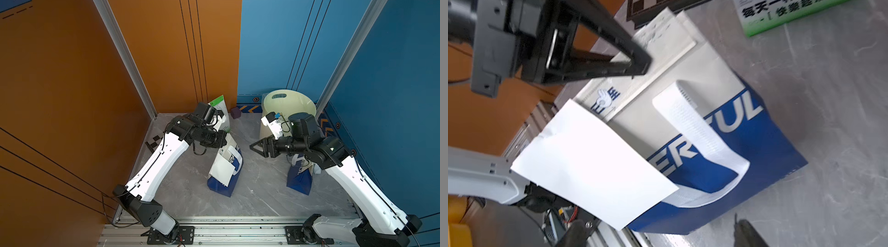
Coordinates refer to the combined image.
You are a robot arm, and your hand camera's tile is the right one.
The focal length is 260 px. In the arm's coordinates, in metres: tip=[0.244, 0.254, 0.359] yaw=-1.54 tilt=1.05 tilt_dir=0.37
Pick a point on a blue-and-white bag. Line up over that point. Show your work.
Blue-and-white bag: at (719, 142)
Spot straight below the gripper: (786, 237)
Error right in the picture ≈ -0.016 m
Error up in the picture ≈ 0.072 m
Picture right, in the arm's axes = (cos(yaw), sin(yaw)) = (cos(-1.54), sin(-1.54)) = (0.031, -1.000)
Picture up, in the arm's axes = (-sin(yaw), cos(yaw)) = (1.000, 0.031)
Move = error right × picture right + error up × picture up = -0.016 × (0.031, -1.000) + 0.072 × (1.000, 0.031) = (0.072, 0.018) m
New position = tip + move = (0.244, 0.254) + (0.072, 0.018) = (0.316, 0.272) m
Distance to move = √(0.072² + 0.018²) = 0.074 m
Lined up to begin with (within 0.02 m)? 0.074 ≥ 0.02, so no
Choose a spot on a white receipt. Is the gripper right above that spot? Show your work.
White receipt: at (595, 166)
Spot straight below the gripper: (786, 237)
Error right in the picture ≈ -0.125 m
Error up in the picture ≈ 0.054 m
Picture right, in the arm's axes = (cos(yaw), sin(yaw)) = (cos(-1.54), sin(-1.54)) = (0.031, -1.000)
Picture up, in the arm's axes = (-sin(yaw), cos(yaw)) = (1.000, 0.031)
Move = error right × picture right + error up × picture up = -0.125 × (0.031, -1.000) + 0.054 × (1.000, 0.031) = (0.050, 0.127) m
New position = tip + move = (0.244, 0.254) + (0.050, 0.127) = (0.294, 0.381) m
Distance to move = √(0.050² + 0.127²) = 0.136 m
Lined up (within 0.02 m)? 0.136 ≥ 0.02, so no
